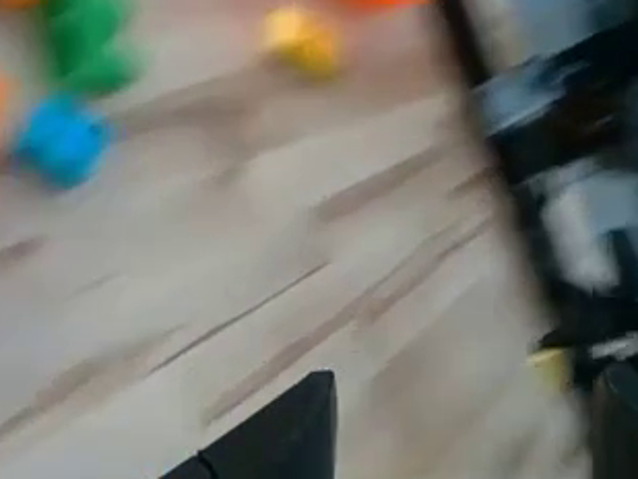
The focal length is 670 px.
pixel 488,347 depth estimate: 24 in
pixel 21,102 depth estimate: 14 in
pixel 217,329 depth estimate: 16 in
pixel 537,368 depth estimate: 26 in
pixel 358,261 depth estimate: 20 in
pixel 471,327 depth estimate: 23 in
